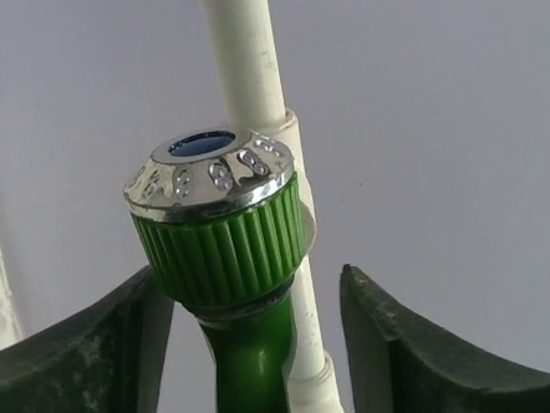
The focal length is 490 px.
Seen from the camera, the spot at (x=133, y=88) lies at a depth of 633 millimeters.
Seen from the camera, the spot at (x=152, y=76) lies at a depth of 631 millimeters.
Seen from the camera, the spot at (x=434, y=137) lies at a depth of 634 millimeters.
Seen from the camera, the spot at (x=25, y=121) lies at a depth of 640 millimeters.
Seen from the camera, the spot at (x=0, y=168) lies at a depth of 648 millimeters.
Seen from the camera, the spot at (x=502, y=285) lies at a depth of 664 millimeters.
